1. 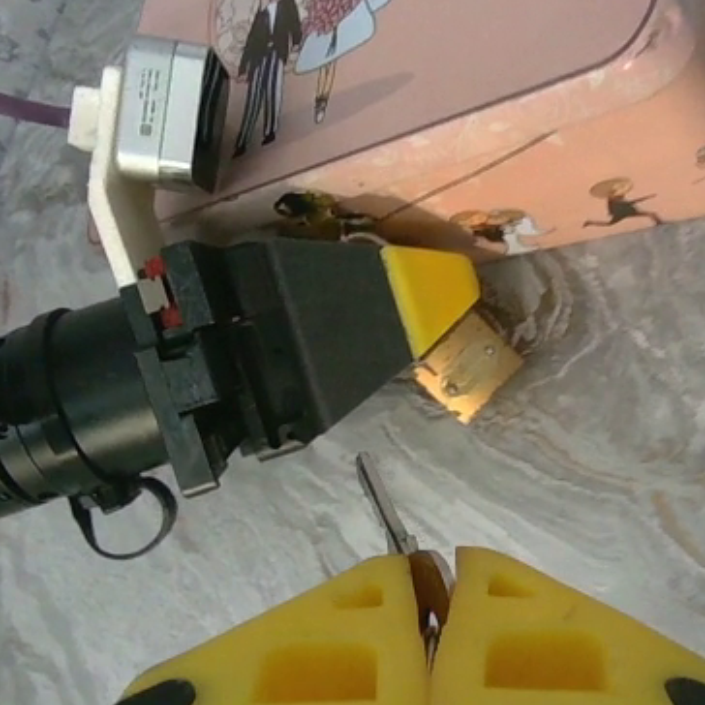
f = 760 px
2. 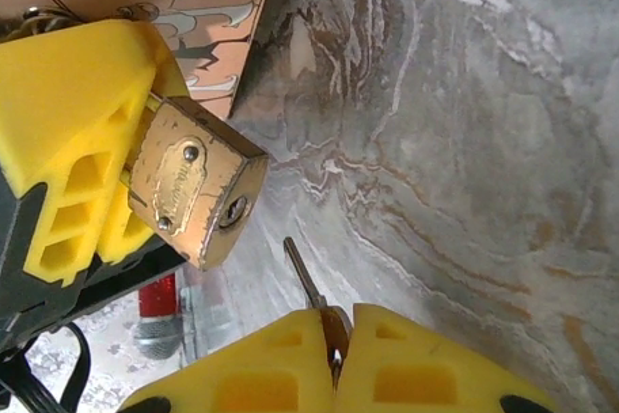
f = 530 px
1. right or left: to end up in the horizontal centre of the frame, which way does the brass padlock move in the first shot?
left
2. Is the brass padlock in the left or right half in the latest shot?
left
